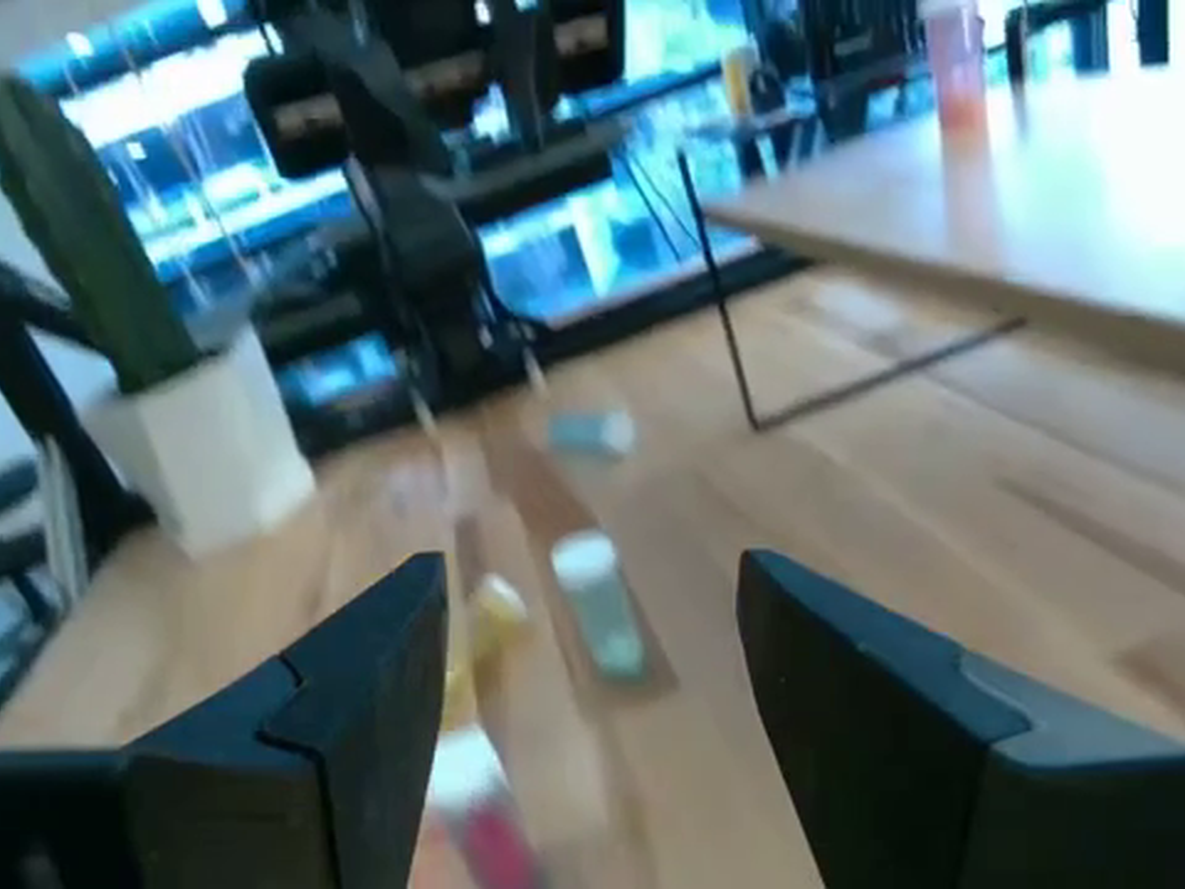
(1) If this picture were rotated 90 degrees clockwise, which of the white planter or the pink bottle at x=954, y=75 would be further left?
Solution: the white planter
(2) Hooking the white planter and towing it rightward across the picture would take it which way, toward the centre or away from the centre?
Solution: toward the centre
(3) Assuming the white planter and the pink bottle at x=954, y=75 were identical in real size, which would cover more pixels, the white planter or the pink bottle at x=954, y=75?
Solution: the pink bottle
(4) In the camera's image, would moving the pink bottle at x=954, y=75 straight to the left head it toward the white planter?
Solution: yes
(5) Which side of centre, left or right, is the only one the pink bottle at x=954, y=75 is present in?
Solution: right
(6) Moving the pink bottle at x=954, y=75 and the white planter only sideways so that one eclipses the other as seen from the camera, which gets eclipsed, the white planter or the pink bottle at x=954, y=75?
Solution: the white planter
